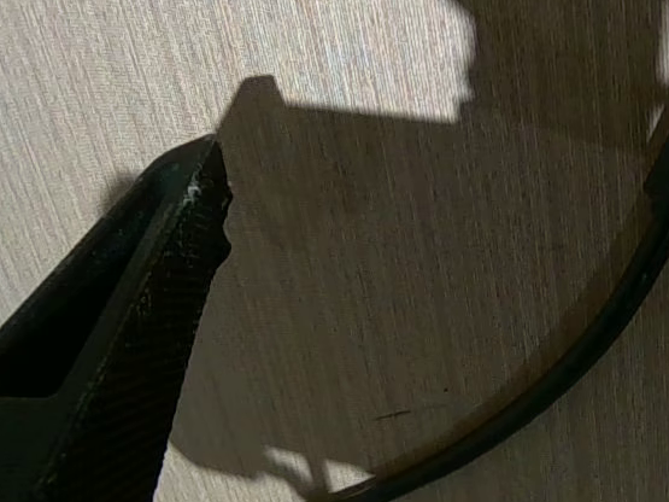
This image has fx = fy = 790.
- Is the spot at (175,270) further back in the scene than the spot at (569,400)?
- no
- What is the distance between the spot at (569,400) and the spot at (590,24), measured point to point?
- Approximately 77 mm.
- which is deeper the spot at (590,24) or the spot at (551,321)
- Looks like the spot at (551,321).
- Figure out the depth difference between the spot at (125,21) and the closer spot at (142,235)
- 63 mm.
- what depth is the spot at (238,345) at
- Approximately 197 mm.
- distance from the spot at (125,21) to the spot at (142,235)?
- Around 80 mm, point to point.
